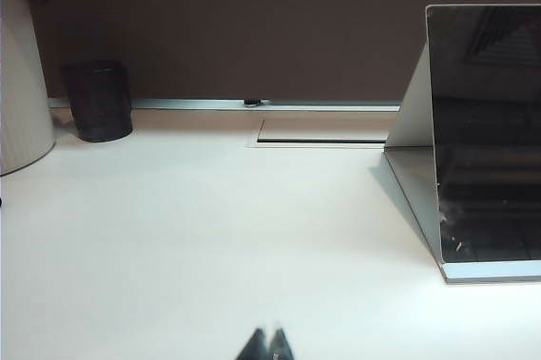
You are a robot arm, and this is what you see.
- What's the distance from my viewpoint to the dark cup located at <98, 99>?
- Its depth is about 57 cm.
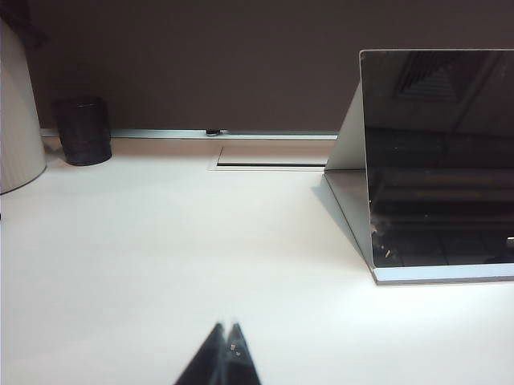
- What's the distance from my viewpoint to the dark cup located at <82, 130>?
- Its depth is about 57 cm.
